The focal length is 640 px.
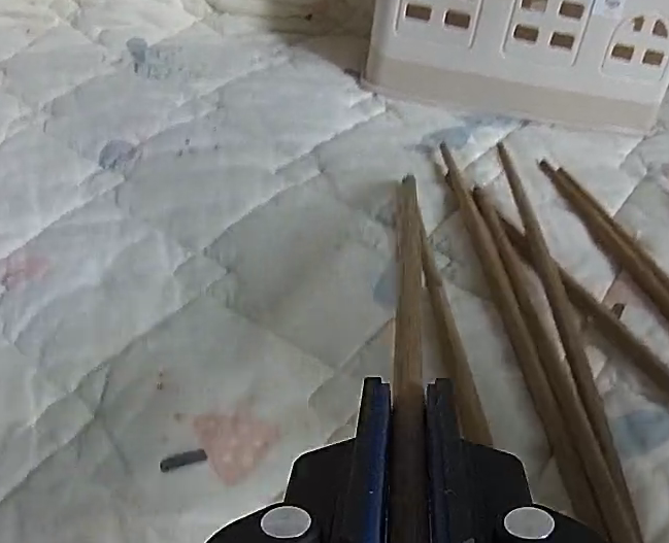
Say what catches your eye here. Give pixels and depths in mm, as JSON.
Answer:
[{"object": "quilted mat", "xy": [46, 190], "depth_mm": 270}, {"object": "cream utensil holder", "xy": [531, 35], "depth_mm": 325}]

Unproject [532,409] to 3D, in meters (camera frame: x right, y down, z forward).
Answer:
(0.068, 0.049, 0.210)

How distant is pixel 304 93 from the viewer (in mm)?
351

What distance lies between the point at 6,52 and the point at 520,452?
1.256ft

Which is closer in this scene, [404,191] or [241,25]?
[404,191]

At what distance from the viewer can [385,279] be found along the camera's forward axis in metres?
0.250

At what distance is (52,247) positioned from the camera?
245 mm

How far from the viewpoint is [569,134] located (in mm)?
348

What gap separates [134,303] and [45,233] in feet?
0.196

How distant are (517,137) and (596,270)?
0.107 m

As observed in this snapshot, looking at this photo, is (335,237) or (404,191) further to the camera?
(404,191)

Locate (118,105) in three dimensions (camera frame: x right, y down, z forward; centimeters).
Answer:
(-12.0, -8.8, 32.6)

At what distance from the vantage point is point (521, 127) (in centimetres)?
35.4

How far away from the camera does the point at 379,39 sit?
0.345 meters

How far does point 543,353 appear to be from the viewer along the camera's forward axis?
0.224 meters

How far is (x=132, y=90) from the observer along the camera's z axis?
1.112 ft

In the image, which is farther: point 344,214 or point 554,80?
point 554,80

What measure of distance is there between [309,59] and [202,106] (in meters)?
0.087
